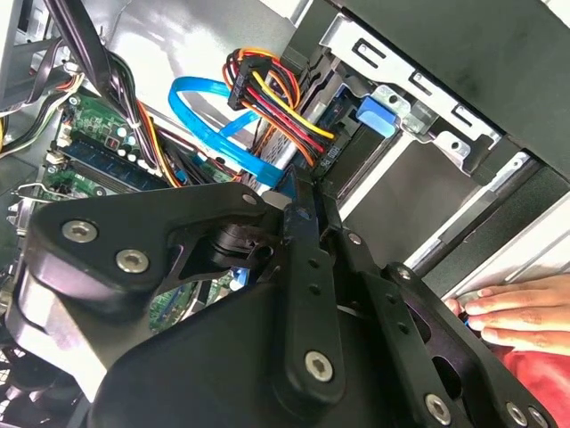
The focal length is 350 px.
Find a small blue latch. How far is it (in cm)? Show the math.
Location: (372, 113)
Endpoints: (360, 106), (395, 129)
Span in the image = √((395 - 360)² + (129 - 106)²) = 42 px
Actual span ≈ 1.7 cm
Depth = focal length × actual span / span in the image = 350 × 1.7 / 42 = 14.2 cm
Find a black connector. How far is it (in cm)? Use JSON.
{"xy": [252, 64], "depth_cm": 14.9}
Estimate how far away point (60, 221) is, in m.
0.07
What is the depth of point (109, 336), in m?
0.07
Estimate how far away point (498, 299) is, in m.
0.38
